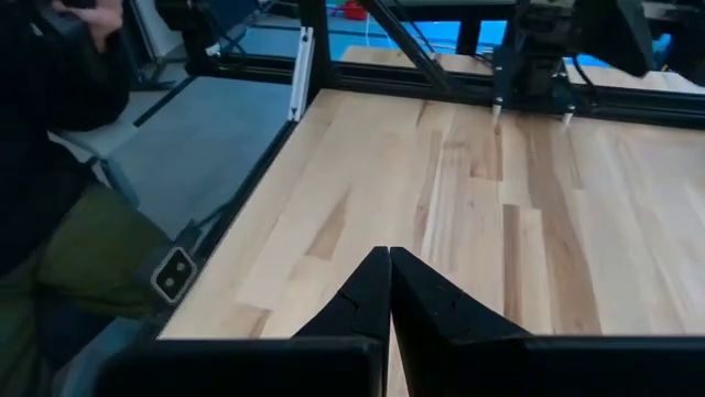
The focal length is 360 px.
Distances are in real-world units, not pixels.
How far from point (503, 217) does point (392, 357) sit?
214mm

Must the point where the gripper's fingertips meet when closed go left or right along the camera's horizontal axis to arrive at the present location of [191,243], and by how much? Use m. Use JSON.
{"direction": "left", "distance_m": 0.187}

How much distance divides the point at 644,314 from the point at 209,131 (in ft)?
6.65

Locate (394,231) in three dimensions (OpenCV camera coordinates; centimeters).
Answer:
(4.2, 3.7, 41.5)

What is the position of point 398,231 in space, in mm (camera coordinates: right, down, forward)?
(46, 37, 415)

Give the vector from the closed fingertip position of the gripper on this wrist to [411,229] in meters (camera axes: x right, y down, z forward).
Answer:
(0.051, 0.017, 0.306)

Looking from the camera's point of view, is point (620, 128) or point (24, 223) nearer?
point (620, 128)

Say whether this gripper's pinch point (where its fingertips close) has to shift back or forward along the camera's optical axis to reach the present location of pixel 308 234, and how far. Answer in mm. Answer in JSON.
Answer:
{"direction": "forward", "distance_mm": 306}

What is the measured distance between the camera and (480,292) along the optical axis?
35.6 centimetres

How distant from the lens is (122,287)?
0.71 meters

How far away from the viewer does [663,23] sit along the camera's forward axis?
25.4cm

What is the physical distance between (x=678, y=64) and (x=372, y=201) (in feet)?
0.99

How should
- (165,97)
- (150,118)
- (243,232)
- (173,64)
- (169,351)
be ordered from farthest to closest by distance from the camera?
(173,64) → (165,97) → (150,118) → (243,232) → (169,351)

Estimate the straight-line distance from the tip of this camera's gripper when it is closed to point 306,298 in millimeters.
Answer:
270

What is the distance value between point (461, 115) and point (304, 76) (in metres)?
0.26

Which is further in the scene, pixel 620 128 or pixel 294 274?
pixel 620 128

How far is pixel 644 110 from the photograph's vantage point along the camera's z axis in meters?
0.54

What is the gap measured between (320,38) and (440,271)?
0.43m

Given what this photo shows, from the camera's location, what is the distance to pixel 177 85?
7.775ft

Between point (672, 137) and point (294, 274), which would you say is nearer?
point (294, 274)

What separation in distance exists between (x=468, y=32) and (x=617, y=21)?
606 millimetres

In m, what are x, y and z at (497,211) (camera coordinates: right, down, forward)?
(0.167, 0.014, 0.430)

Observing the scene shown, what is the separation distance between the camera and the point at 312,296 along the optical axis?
36.1cm

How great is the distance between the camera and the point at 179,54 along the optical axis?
272.7 centimetres

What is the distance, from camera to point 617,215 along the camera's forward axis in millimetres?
419

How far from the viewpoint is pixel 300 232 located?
41.8 cm

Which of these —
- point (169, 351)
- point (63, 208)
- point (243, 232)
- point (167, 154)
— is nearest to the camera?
point (169, 351)
